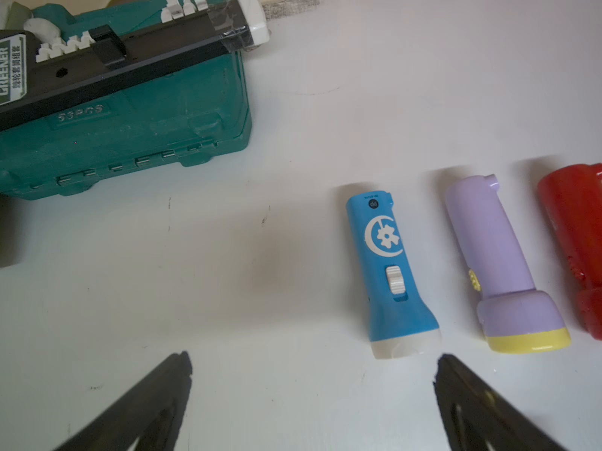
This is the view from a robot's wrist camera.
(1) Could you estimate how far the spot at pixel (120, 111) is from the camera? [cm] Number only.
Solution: 22.3
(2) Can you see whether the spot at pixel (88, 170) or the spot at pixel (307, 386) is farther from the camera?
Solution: spot at pixel (88, 170)
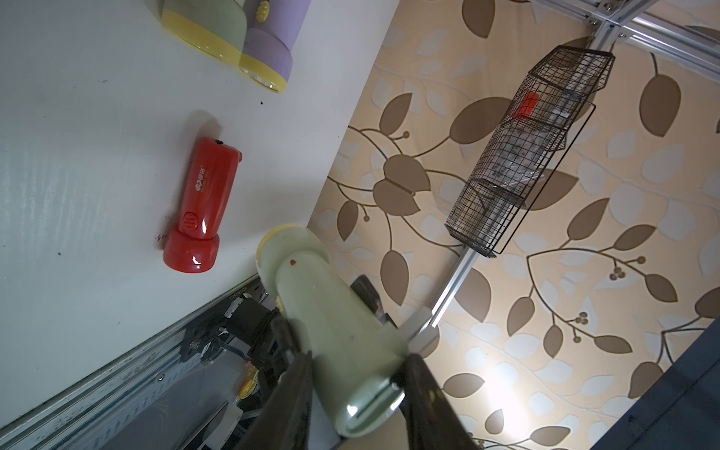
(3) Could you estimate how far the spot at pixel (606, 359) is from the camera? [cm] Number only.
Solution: 63.1
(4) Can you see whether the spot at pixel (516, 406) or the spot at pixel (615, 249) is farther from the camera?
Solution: spot at pixel (516, 406)
